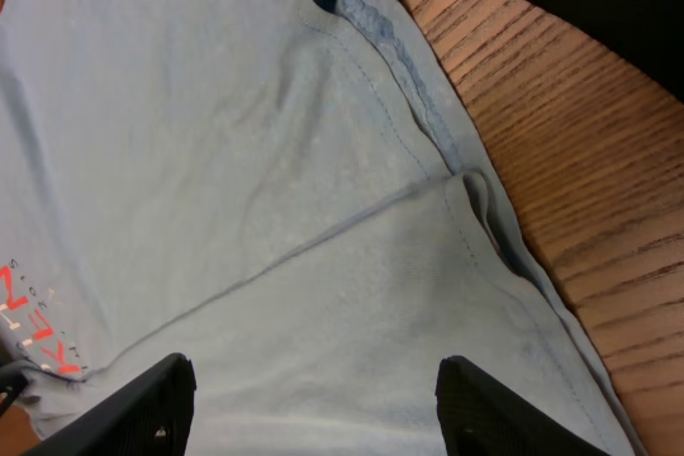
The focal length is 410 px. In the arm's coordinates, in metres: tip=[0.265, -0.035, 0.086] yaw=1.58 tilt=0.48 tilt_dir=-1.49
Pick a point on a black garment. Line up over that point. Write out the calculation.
Black garment: pixel (663, 33)
Where the gripper would land: (421, 219)
Offset right in the image ≈ 0.060 m
Offset up in the image ≈ 0.070 m
Image right, in the arm's axes = (cos(yaw), sin(yaw)) = (cos(1.58), sin(1.58)) = (-0.009, 1.000)
Image up, in the arm's axes = (-sin(yaw), cos(yaw)) = (-1.000, -0.009)
Move = offset right · image right + offset up · image up = 0.060 · (-0.009, 1.000) + 0.070 · (-1.000, -0.009) = (-0.071, 0.059) m
Goal = tip + move = (0.265, -0.035) + (-0.071, 0.059) = (0.194, 0.024) m
Distance to move = √((-0.071)² + 0.059²) = 0.092 m
Lined up before moving (within 0.02 m)? 0.092 ≥ 0.02, so no
